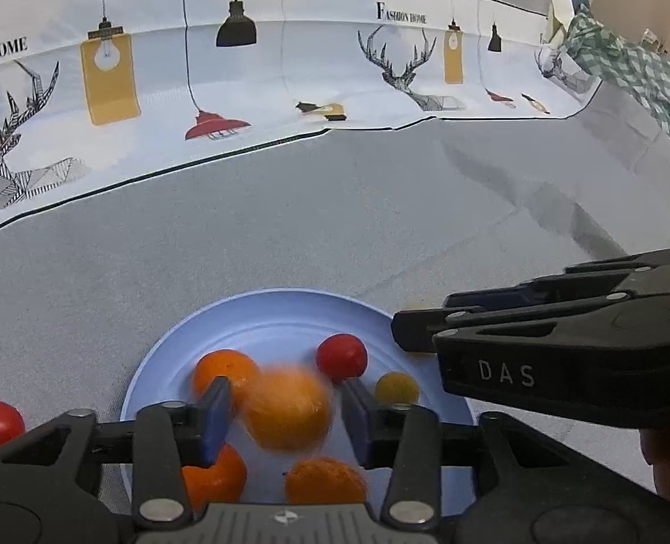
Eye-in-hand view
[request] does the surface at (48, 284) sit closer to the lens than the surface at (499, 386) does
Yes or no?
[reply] No.
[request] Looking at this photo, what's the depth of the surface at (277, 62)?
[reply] Roughly 54.0 cm.
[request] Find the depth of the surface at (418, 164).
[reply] Roughly 49.3 cm.
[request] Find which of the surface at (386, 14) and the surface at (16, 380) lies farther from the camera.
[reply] The surface at (386, 14).
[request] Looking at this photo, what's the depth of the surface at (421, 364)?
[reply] Roughly 27.4 cm.
